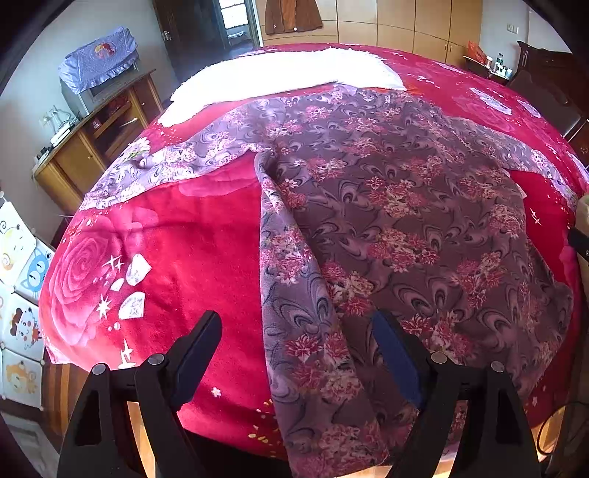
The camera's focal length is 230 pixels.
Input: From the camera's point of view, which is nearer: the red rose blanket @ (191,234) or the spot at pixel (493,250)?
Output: spot at pixel (493,250)
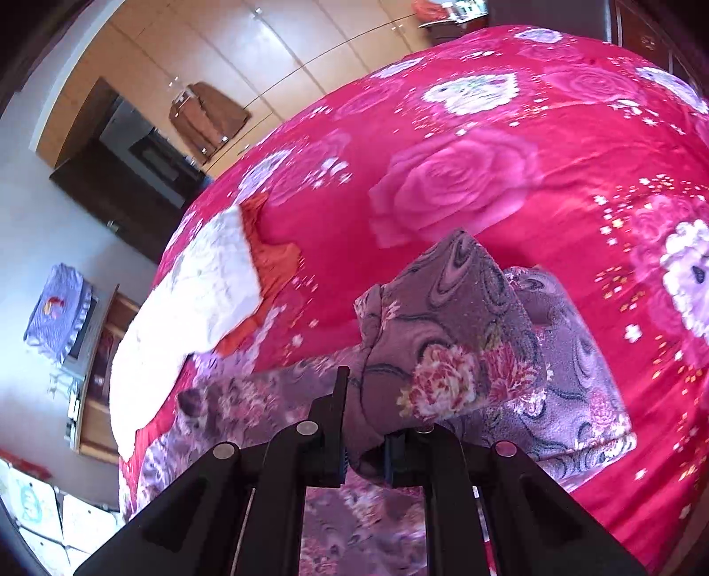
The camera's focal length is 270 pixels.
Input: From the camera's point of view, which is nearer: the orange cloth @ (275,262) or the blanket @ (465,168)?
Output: blanket
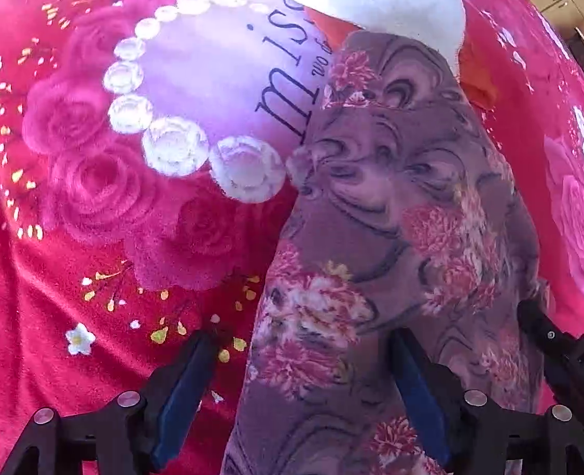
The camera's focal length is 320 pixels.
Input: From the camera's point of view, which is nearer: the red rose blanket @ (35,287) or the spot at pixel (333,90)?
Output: red rose blanket @ (35,287)
